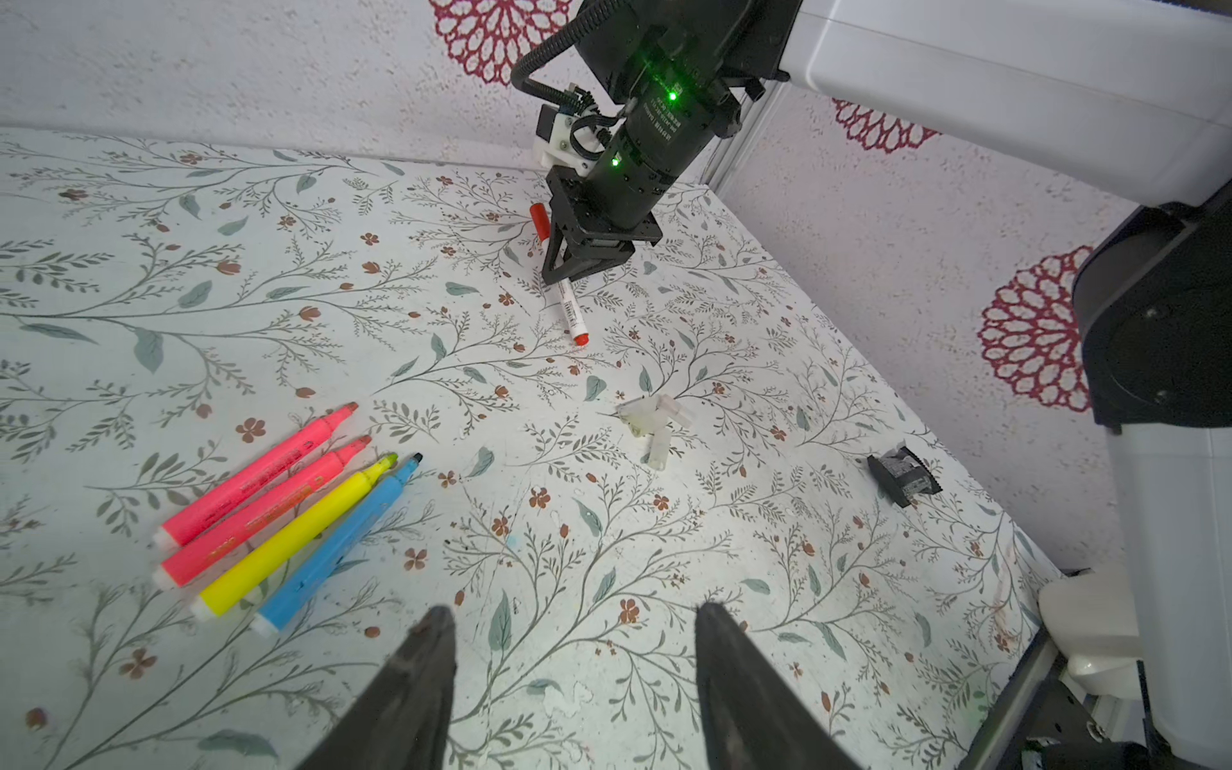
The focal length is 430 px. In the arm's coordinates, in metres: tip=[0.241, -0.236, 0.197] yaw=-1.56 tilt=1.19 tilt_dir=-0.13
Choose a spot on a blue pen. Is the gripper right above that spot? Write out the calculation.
Blue pen: at (337, 546)
Where the gripper would land: (455, 716)
Gap right in the image ≈ -0.081 m
Gap up in the image ≈ 0.073 m
Image right, in the arm's axes = (cos(yaw), sin(yaw)) = (cos(-1.56), sin(-1.56)) = (0.011, -1.000)
Image up, in the arm's axes = (-sin(yaw), cos(yaw)) = (1.000, 0.011)
Move = gap right × image right + gap up × image up = -0.081 × (0.011, -1.000) + 0.073 × (1.000, 0.011) = (0.072, 0.082) m
Target = tip + move = (0.241, -0.236) + (0.072, 0.082) = (0.313, -0.154) m
Length of the move = √(0.072² + 0.082²) = 0.109 m
Lined up (within 0.02 m)? 0.109 ≥ 0.02, so no
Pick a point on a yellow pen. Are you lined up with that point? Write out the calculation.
Yellow pen: at (300, 536)
Where the gripper would land: (455, 716)
Gap right in the image ≈ -0.102 m
Gap up in the image ≈ 0.077 m
Image right, in the arm's axes = (cos(yaw), sin(yaw)) = (cos(-1.56), sin(-1.56)) = (0.011, -1.000)
Image up, in the arm's axes = (-sin(yaw), cos(yaw)) = (1.000, 0.011)
Move = gap right × image right + gap up × image up = -0.102 × (0.011, -1.000) + 0.077 × (1.000, 0.011) = (0.076, 0.103) m
Target = tip + move = (0.241, -0.236) + (0.076, 0.103) = (0.317, -0.133) m
Length of the move = √(0.076² + 0.103²) = 0.128 m
Lined up (within 0.02 m)? 0.128 ≥ 0.02, so no
